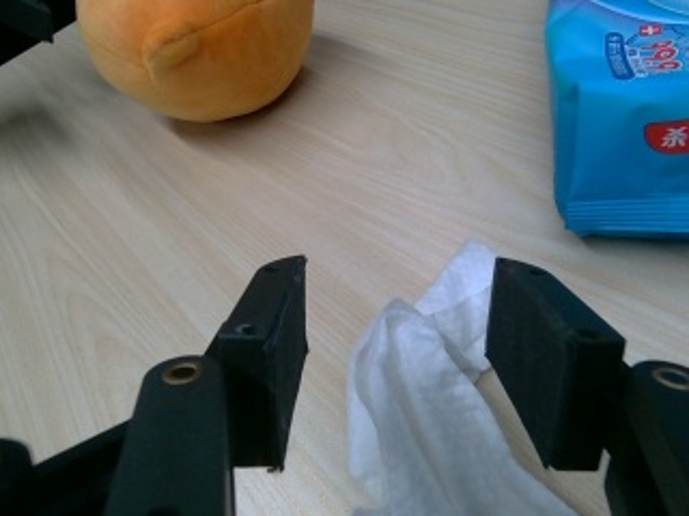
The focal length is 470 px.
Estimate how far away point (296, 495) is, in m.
0.15
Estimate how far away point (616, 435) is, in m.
0.07
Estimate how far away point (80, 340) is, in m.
0.22
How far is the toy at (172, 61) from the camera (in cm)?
25.9
